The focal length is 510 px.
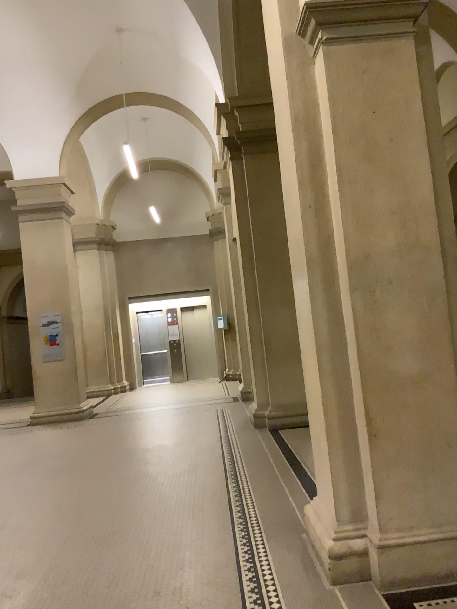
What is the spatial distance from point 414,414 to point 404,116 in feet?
5.48

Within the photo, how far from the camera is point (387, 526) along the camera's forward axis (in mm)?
2746

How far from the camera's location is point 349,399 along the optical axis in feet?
9.53

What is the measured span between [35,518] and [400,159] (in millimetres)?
3943

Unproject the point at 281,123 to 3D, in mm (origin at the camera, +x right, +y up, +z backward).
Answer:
(340, 1110, -3227)

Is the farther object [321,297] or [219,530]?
[219,530]

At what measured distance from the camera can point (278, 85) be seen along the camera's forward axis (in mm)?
3289

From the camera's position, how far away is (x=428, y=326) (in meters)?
2.81

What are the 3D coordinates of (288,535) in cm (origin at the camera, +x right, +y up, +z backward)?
(42, -163, -348)

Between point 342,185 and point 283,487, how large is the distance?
112 inches

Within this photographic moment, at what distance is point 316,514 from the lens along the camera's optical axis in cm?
321

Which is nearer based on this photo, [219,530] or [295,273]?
[295,273]

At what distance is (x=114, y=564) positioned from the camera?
10.9 ft

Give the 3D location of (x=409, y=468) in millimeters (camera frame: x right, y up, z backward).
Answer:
(992, -931, -2760)

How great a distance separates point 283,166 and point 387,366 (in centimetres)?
137

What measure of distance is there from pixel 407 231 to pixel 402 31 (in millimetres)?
1155

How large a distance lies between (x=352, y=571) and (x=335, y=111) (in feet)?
8.41

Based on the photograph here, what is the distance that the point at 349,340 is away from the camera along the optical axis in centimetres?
286

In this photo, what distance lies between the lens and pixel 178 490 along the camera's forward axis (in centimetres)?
469

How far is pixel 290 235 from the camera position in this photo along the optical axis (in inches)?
123

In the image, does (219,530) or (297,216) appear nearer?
(297,216)
